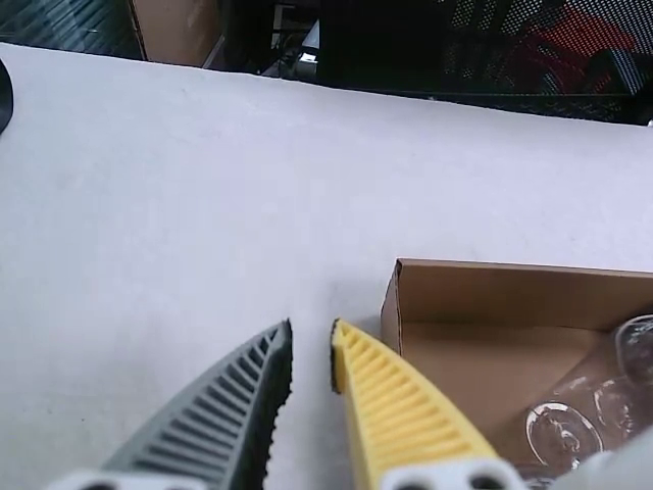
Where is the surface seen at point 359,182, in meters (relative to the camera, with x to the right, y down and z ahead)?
(0.029, -0.045, 0.345)

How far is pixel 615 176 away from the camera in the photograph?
38.2 cm

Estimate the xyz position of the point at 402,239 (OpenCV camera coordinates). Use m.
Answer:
(0.057, -0.002, 0.319)

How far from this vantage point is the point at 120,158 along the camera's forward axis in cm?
33.0

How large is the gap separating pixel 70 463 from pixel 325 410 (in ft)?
0.411

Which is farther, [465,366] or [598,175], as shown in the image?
[598,175]

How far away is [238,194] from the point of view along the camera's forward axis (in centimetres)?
32.6

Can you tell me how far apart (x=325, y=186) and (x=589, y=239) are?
19.8 cm

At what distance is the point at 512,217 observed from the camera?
34.5cm

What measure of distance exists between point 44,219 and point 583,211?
382mm

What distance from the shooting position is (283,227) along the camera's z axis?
12.36 inches

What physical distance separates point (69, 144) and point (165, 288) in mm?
139

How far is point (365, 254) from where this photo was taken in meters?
0.310

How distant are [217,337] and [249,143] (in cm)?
15.9

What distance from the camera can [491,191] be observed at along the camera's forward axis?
35.5cm

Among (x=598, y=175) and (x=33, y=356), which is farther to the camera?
(x=598, y=175)

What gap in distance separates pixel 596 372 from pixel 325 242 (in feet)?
0.577

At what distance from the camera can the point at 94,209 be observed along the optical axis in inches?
11.98

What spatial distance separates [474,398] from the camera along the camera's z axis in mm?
251

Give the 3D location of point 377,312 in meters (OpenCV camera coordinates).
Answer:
(0.035, 0.043, 0.284)
